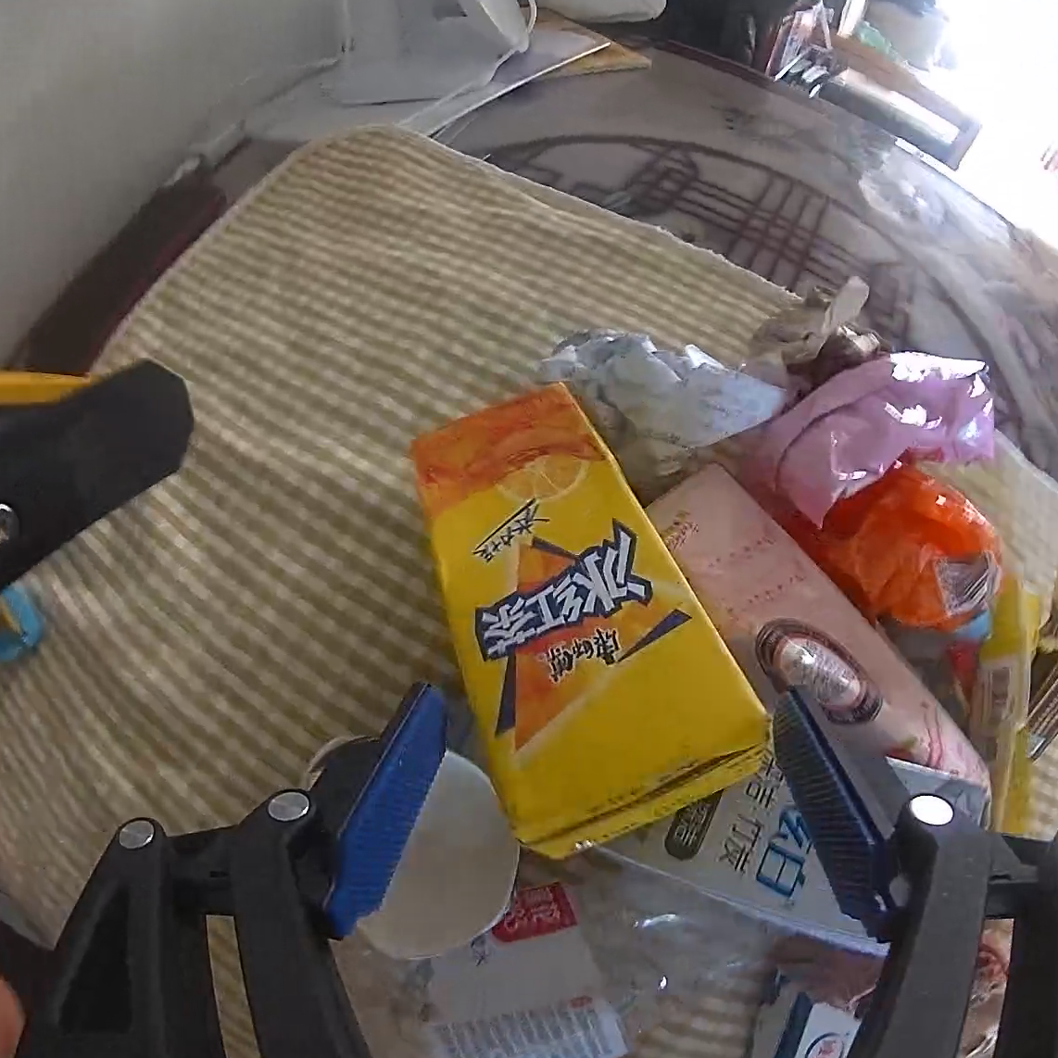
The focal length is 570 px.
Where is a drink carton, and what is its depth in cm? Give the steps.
Pixel: (573, 596)
Edge pixels: (457, 666), (677, 563)
Span in the image = sqrt((677 - 457)^2 + (666 - 563)^2) = 243 px
Real span ≈ 5.6 cm
Distance = focal length * real span / span in the image = 570 * 5.6 / 243 = 13.1 cm
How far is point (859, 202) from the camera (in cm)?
35.4
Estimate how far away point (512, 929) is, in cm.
13.0
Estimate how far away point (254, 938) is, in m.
0.046
